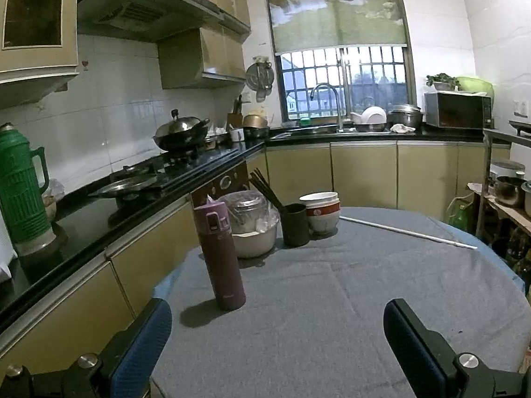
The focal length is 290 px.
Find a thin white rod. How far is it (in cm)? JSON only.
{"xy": [407, 232], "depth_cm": 78.8}
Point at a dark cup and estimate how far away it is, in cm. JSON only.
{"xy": [295, 225], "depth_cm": 79.1}
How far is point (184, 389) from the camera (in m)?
0.39
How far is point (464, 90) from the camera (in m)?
1.54
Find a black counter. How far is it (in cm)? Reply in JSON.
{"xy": [89, 225], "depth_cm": 68.9}
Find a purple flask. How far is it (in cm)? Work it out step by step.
Location: (220, 255)
Edges: (203, 257), (235, 250)
Size in pixels = sqrt((235 - 203)^2 + (257 - 250)^2) = 33 px
Real size ≈ 6.3 cm
Distance = focal length * real size / size in pixels = 290 * 6.3 / 33 = 55.4 cm
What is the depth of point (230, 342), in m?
0.48
